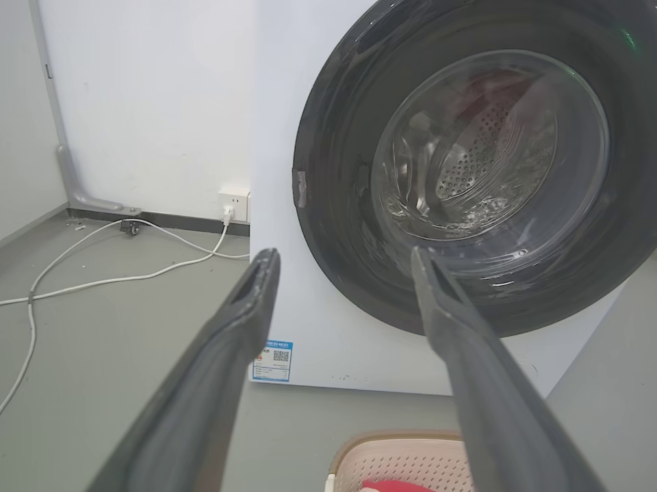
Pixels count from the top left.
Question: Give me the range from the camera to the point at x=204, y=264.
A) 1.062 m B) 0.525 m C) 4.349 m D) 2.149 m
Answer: A

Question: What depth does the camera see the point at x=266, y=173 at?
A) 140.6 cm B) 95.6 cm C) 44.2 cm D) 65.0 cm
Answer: C

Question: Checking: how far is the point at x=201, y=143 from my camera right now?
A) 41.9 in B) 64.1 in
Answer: A

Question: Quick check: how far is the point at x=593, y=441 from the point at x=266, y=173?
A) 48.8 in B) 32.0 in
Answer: B

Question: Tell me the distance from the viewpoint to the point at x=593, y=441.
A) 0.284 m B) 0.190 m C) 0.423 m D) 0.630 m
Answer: D

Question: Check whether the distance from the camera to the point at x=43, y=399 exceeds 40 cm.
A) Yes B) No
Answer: A

